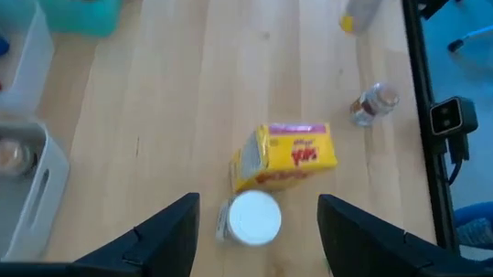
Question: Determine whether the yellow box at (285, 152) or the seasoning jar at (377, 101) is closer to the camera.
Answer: yellow box

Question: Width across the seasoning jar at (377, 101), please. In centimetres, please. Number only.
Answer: 3.7

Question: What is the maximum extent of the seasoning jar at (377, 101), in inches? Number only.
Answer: 2.5

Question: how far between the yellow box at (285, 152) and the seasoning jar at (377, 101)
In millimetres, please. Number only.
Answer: 199

